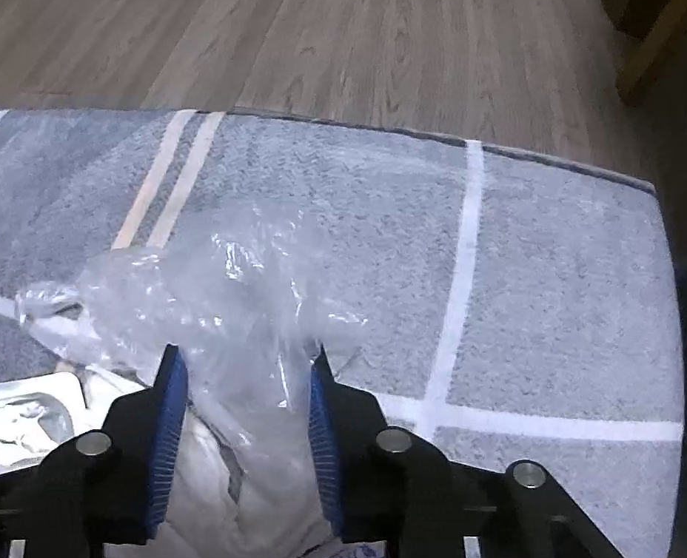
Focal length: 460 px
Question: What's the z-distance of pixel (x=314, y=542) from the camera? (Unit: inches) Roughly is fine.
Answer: about 5 inches

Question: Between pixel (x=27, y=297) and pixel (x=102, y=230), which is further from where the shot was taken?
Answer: pixel (x=102, y=230)

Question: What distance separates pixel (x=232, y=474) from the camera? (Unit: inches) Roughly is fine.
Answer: about 5 inches

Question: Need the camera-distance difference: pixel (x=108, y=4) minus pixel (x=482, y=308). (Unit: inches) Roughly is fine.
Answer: about 16 inches

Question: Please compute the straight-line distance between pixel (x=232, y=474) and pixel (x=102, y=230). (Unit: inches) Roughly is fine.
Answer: about 4 inches

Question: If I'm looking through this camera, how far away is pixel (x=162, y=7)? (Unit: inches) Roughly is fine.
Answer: about 22 inches

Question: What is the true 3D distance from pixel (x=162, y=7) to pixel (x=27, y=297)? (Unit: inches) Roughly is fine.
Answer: about 24 inches

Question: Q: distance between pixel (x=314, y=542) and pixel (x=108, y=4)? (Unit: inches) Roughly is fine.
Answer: about 31 inches

